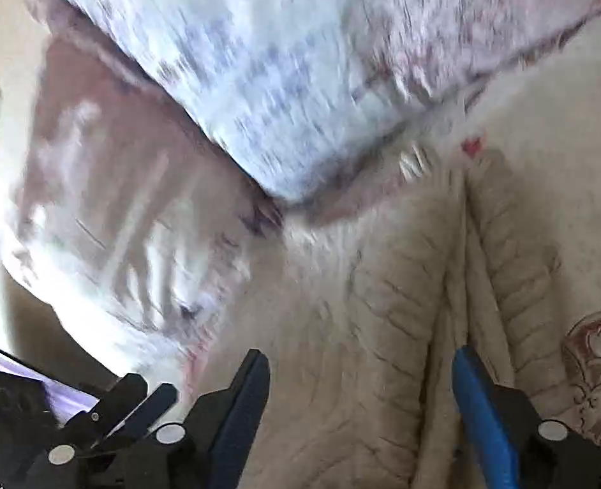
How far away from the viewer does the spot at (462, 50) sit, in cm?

21.8 cm

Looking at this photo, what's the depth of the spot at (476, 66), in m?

0.231 m

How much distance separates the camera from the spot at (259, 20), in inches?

9.2 in

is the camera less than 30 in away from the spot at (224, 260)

yep

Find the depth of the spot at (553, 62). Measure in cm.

19.6 cm

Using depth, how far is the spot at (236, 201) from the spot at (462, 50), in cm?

24.6 cm

